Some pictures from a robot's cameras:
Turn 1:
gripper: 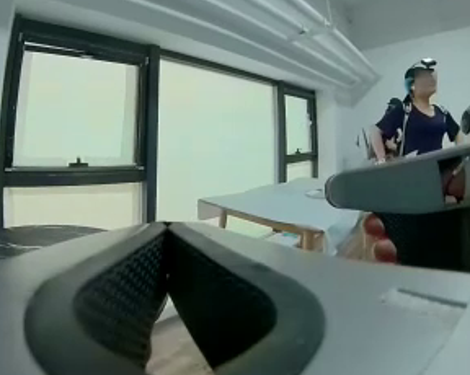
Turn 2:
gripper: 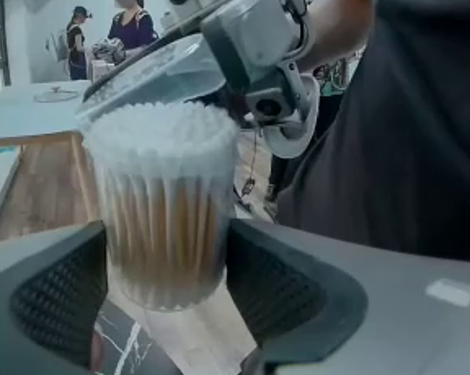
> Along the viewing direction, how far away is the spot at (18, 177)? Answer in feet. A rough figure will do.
6 feet
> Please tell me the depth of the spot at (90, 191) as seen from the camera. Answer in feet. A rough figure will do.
4 feet
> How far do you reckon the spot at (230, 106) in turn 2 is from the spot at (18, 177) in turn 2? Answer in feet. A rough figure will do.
8 feet
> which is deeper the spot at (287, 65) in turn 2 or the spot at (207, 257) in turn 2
The spot at (287, 65) in turn 2
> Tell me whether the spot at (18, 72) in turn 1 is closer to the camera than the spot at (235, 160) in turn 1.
Yes
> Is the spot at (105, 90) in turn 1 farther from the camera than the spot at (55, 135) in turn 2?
Yes
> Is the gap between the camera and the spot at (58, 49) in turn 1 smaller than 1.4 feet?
No
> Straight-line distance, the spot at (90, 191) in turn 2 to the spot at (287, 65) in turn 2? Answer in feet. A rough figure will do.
4 feet
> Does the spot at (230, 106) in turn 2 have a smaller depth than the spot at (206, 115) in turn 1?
Yes
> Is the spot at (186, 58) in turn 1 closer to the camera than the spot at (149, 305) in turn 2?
No
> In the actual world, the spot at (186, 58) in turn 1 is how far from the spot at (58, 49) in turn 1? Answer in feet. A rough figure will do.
3 feet
